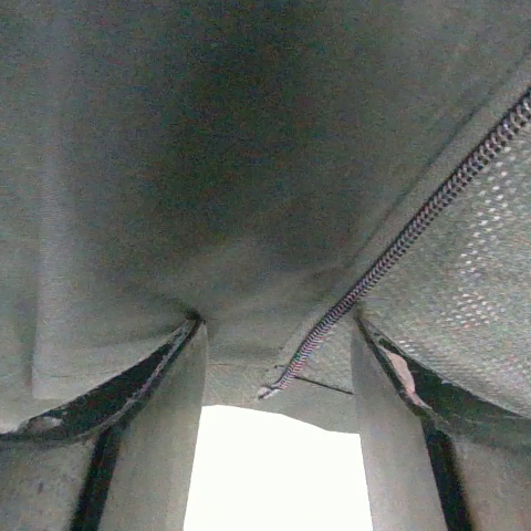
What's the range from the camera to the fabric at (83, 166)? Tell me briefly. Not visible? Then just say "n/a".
It's 10.3 centimeters away.
